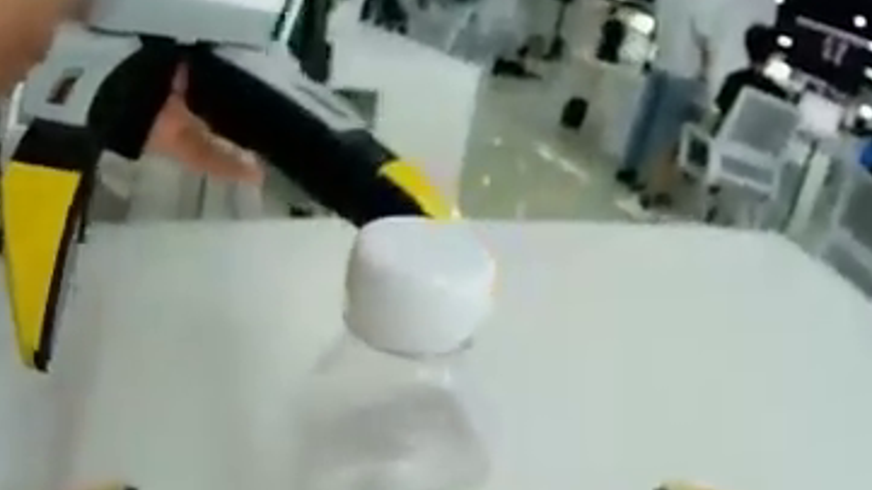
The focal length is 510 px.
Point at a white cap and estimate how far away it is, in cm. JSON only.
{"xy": [421, 276], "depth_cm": 10.4}
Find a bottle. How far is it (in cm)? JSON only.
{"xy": [390, 438], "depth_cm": 11.8}
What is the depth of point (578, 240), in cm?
57.3
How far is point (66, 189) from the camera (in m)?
0.118
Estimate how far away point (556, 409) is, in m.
0.323
